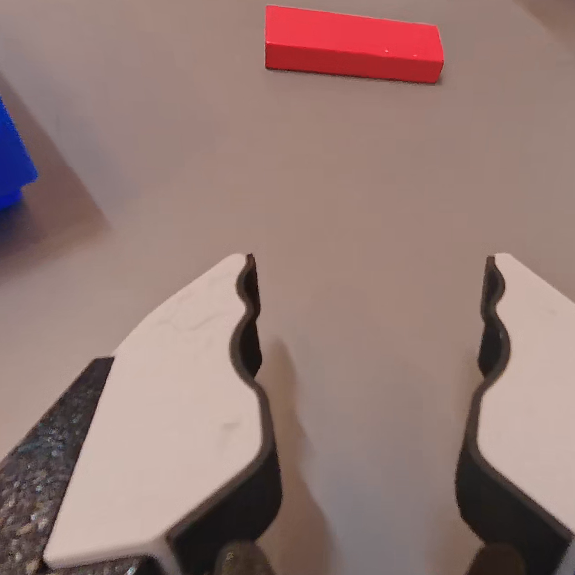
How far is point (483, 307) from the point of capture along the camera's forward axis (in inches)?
4.42

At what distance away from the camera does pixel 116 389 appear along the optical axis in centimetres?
8.9

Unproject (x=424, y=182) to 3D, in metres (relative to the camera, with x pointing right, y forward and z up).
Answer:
(0.067, 0.223, 0.049)

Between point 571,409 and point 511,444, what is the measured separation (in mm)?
13

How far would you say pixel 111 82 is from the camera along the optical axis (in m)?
0.24

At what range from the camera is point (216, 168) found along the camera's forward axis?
0.22 meters

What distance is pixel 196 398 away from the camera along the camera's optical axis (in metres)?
0.08

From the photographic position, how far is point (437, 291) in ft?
0.64

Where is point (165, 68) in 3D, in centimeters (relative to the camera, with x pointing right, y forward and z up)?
(-5.4, 25.0, 10.4)

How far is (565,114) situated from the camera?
24.9 centimetres

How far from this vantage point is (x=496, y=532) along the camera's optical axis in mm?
67

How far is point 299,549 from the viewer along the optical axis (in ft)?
0.49

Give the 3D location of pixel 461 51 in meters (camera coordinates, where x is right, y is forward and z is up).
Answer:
(0.103, 0.270, 0.135)
